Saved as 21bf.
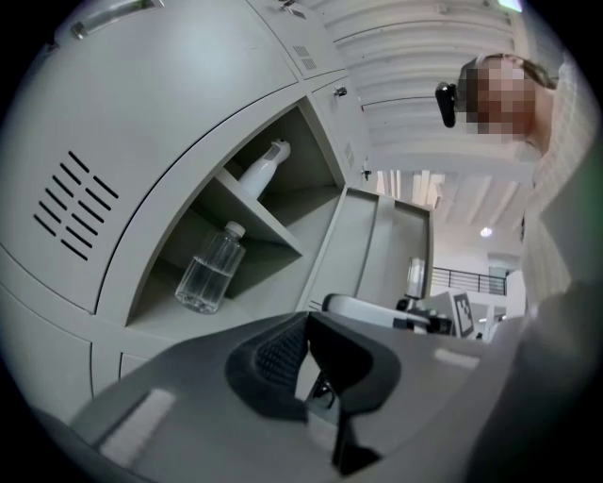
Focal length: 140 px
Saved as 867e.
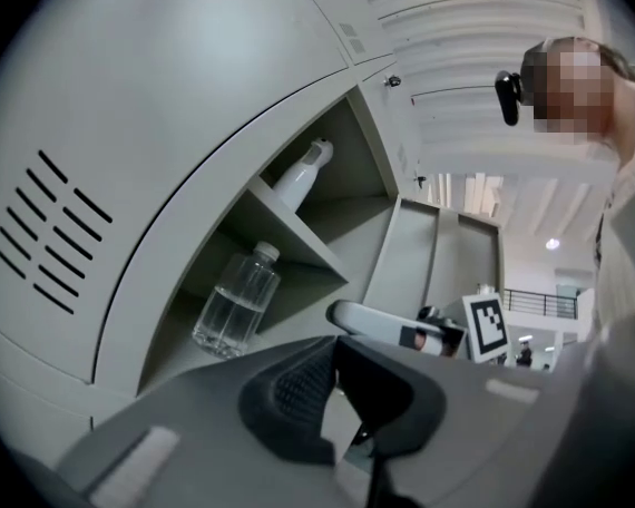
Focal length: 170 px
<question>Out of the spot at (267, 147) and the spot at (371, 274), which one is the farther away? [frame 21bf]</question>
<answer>spot at (267, 147)</answer>
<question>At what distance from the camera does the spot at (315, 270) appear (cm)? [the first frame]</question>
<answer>29.5</answer>
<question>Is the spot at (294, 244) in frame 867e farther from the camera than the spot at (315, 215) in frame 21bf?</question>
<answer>No.</answer>
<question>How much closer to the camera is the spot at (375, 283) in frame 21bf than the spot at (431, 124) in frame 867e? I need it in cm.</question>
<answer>80.2</answer>
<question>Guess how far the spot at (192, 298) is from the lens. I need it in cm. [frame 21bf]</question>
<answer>20.5</answer>
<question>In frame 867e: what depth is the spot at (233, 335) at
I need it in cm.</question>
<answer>21.6</answer>
